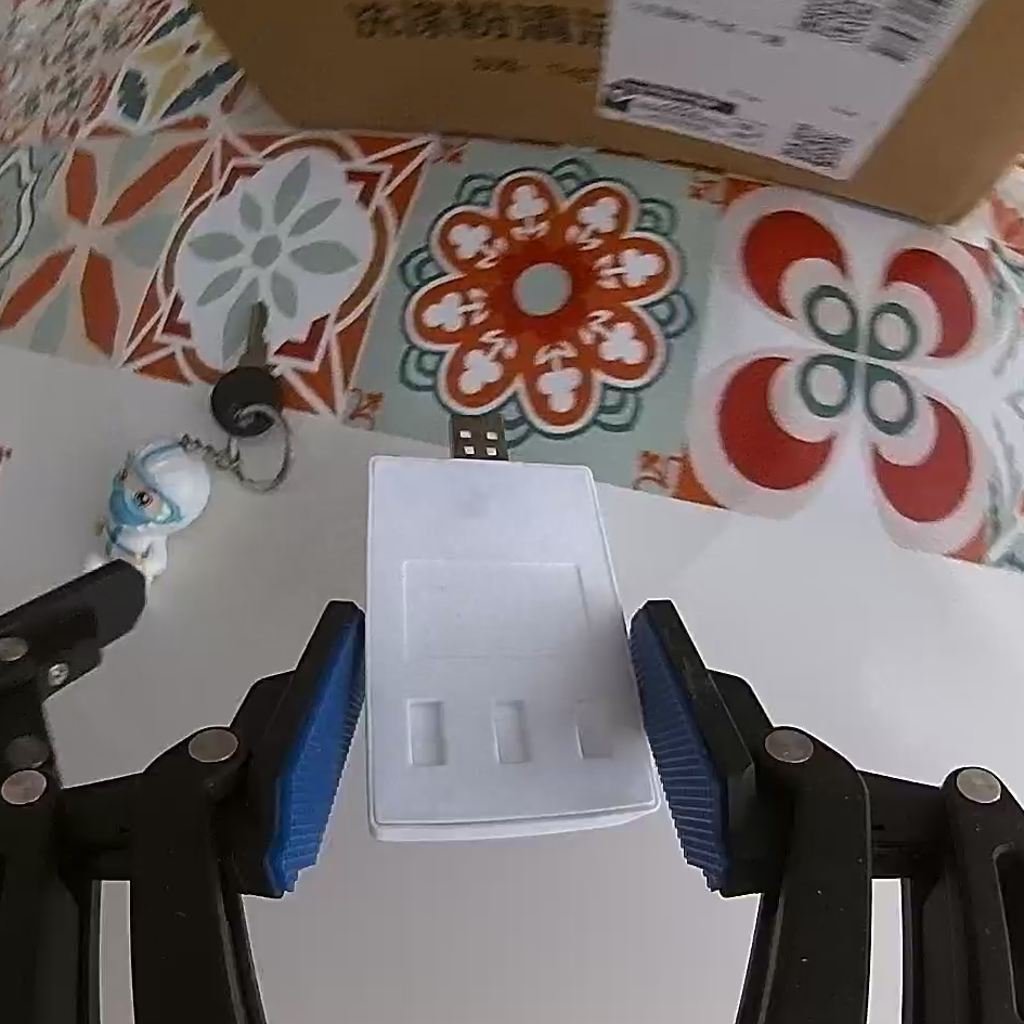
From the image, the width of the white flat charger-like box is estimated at 46 millimeters.
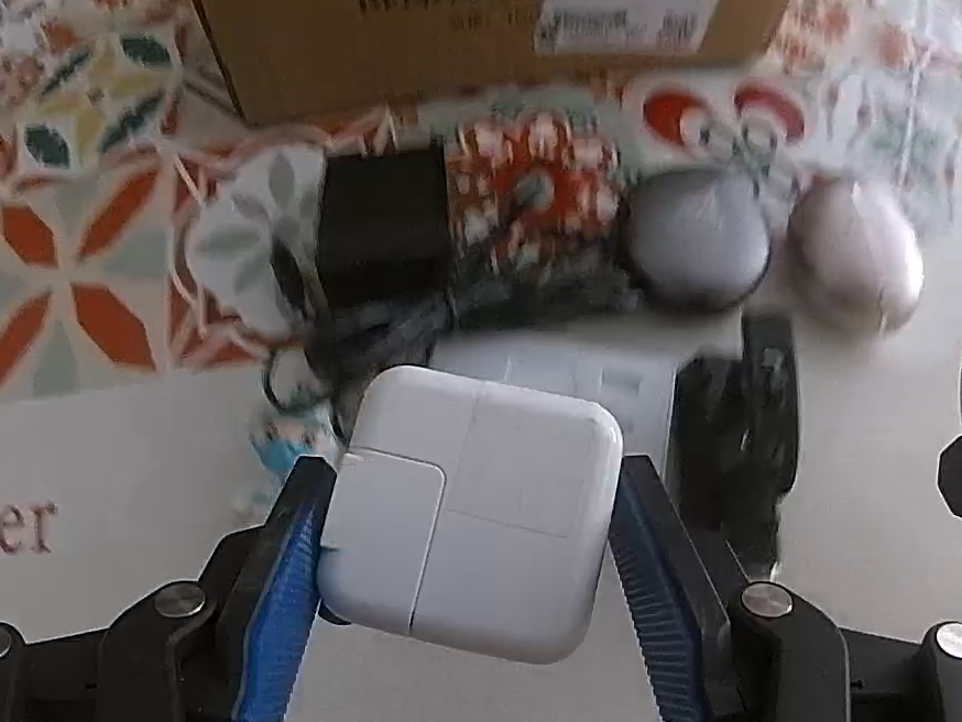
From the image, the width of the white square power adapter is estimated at 43 millimeters.
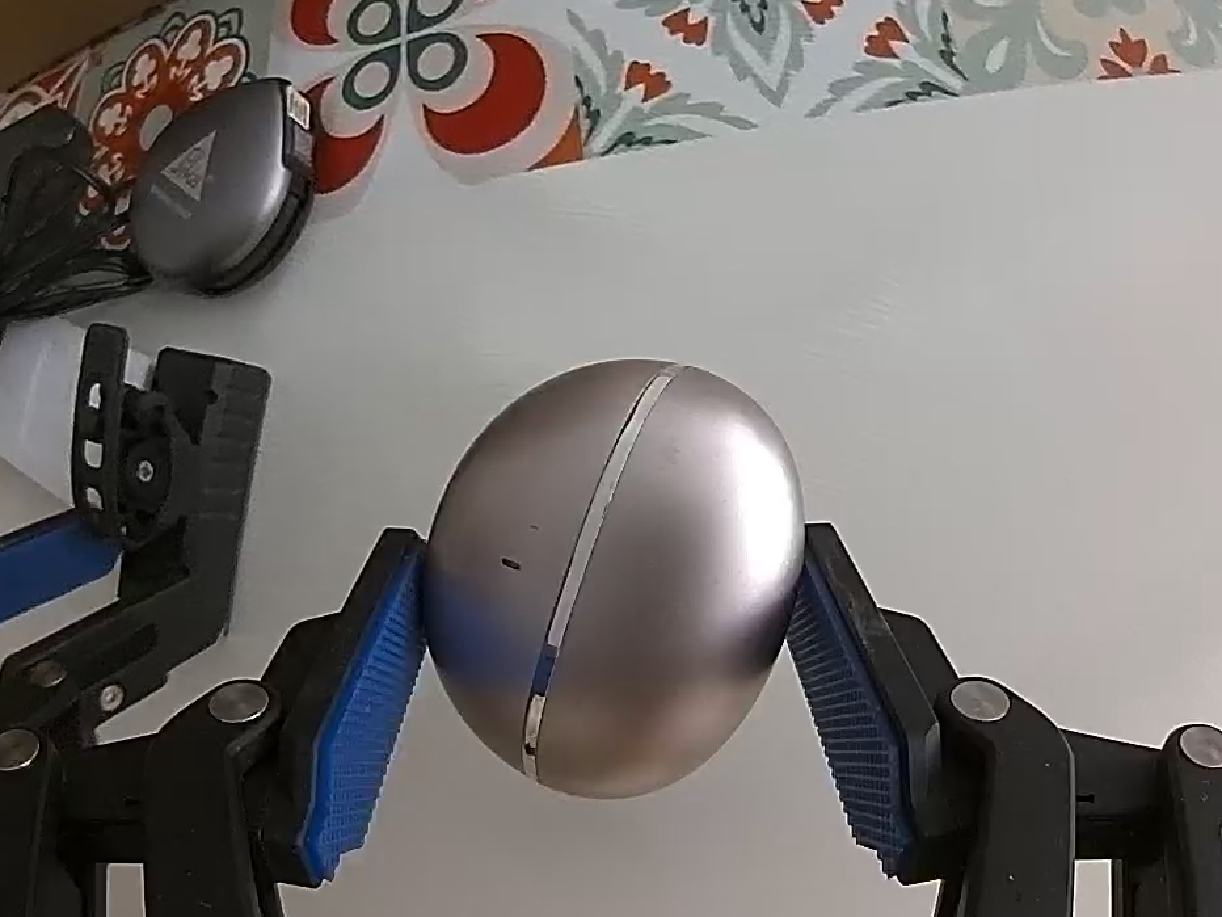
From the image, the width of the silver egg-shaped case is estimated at 50 millimeters.
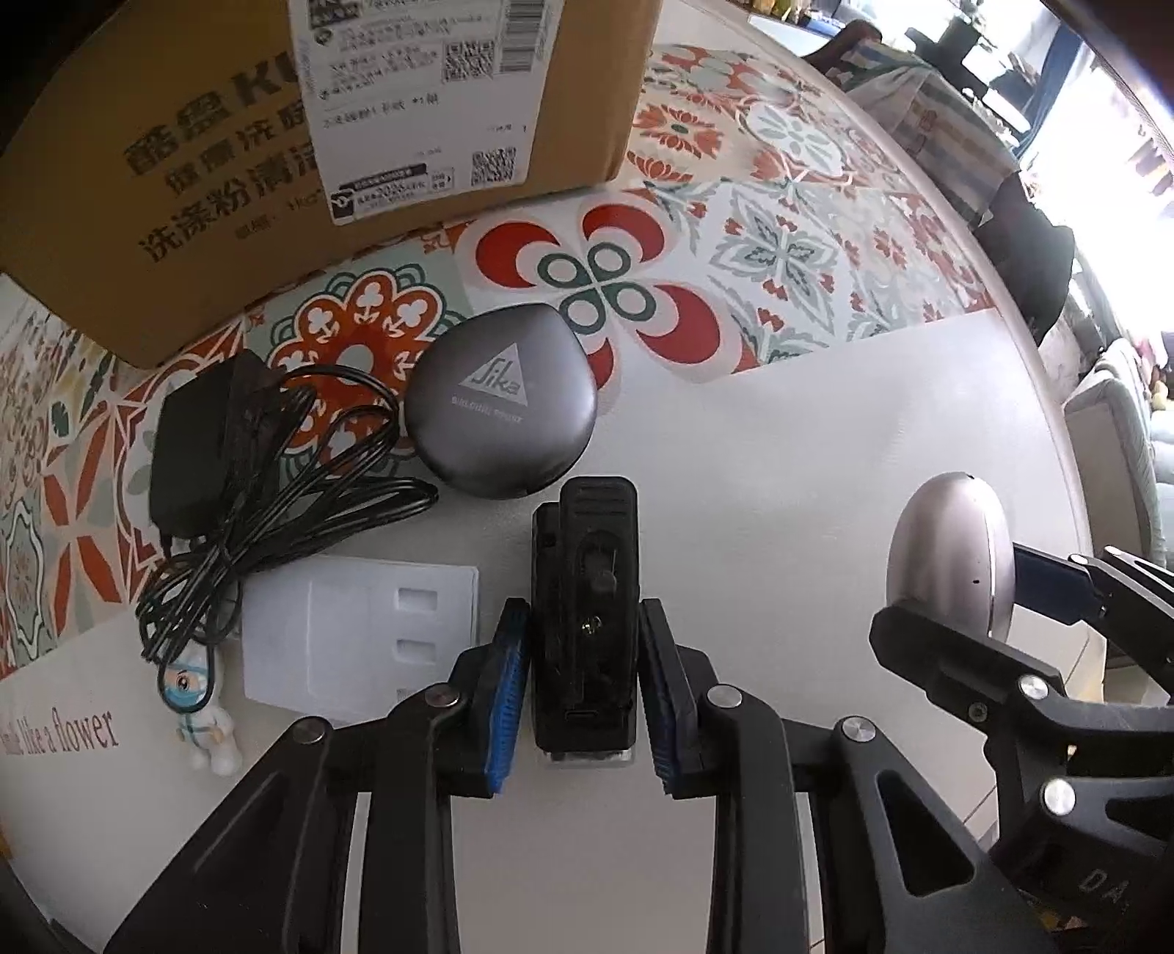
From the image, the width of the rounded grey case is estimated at 52 millimeters.
